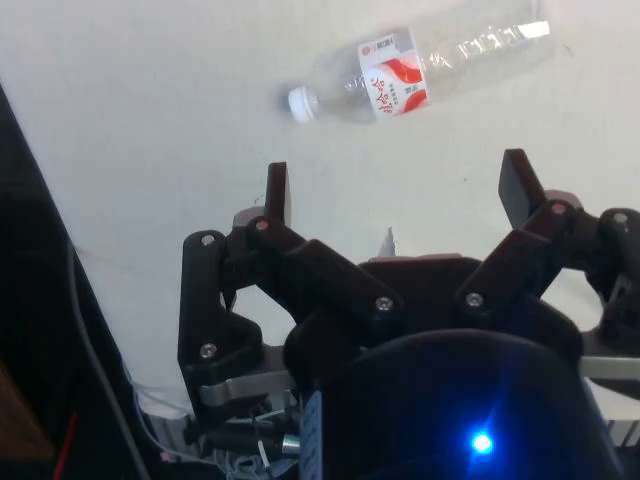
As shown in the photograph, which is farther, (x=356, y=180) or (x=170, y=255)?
(x=170, y=255)

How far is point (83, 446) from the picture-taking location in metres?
1.133

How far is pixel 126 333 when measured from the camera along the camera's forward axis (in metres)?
0.829

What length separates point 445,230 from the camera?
708 millimetres

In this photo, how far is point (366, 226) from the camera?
703 millimetres

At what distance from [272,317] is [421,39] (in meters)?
0.410

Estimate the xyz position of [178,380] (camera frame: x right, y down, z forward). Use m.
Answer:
(-0.212, 0.192, 0.904)

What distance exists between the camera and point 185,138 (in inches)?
24.49

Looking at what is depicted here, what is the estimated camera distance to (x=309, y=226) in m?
0.703

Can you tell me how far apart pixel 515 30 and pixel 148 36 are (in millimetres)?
329

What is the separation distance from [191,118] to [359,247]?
9.71 inches

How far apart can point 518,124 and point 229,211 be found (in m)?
0.321

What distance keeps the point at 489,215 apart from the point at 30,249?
1.208m

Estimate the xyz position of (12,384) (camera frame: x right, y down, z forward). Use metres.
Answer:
(-0.512, 0.221, 1.016)

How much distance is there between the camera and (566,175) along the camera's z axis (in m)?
0.657

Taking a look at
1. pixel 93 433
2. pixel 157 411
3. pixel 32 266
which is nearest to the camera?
pixel 157 411

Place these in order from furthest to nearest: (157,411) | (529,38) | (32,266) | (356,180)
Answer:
1. (32,266)
2. (157,411)
3. (356,180)
4. (529,38)

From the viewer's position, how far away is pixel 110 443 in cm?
112.9

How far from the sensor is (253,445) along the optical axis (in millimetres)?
971

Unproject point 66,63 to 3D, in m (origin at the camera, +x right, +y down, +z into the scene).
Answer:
(-0.236, -0.173, 0.567)

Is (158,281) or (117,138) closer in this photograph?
(117,138)

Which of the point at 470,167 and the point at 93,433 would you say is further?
the point at 93,433

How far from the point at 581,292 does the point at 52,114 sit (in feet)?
2.133
